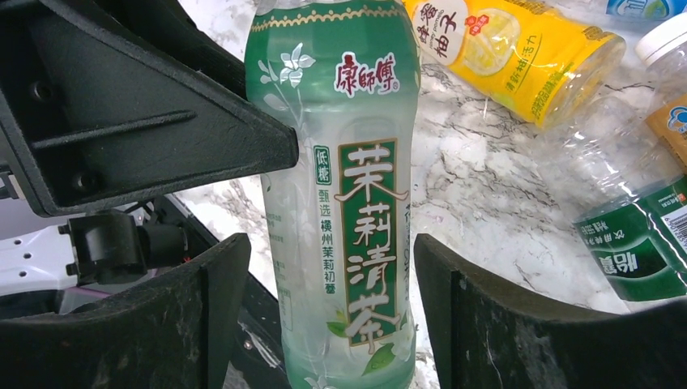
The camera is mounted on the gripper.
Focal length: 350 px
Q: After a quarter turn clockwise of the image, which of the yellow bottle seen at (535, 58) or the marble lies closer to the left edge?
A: the marble
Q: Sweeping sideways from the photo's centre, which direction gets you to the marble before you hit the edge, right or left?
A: right
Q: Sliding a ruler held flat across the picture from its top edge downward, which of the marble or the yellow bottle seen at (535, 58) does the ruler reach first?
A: the yellow bottle
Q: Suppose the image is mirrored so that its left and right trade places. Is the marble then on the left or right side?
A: left
